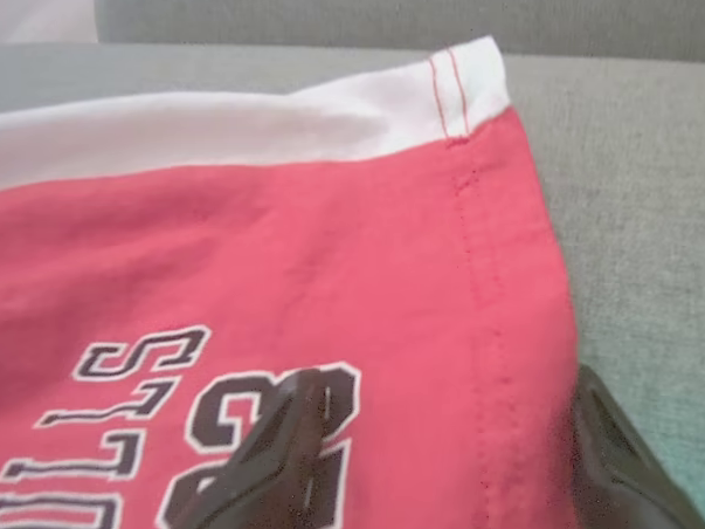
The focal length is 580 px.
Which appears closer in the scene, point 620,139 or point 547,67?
point 620,139

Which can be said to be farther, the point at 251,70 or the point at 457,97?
the point at 251,70

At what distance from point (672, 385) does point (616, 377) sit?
0.01 metres

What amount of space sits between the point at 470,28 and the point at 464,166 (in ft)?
0.80

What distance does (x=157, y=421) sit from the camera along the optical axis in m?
0.11

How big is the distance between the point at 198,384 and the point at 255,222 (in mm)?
45

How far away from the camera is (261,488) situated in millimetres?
79

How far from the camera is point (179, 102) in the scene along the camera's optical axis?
0.16 metres

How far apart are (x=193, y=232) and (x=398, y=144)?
0.06 meters

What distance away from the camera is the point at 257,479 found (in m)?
0.08

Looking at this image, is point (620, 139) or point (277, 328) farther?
point (620, 139)

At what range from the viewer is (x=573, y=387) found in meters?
0.09

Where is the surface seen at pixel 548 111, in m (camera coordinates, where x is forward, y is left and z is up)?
(0.175, -0.059, 0.046)

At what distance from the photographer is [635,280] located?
0.12m

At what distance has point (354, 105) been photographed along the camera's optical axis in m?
0.16

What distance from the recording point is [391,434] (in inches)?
3.75

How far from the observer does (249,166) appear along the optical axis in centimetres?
15.6

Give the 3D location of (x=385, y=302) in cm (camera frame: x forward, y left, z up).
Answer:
(11.9, -0.7, -0.8)

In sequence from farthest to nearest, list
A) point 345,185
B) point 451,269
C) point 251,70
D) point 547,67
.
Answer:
point 251,70, point 547,67, point 345,185, point 451,269

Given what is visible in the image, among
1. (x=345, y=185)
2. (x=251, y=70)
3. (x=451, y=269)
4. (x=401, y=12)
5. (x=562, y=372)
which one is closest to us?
(x=562, y=372)

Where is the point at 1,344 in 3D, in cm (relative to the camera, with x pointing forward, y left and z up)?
(12.8, 7.2, -1.7)

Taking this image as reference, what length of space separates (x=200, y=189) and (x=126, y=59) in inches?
5.63

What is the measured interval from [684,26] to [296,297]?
0.30 metres
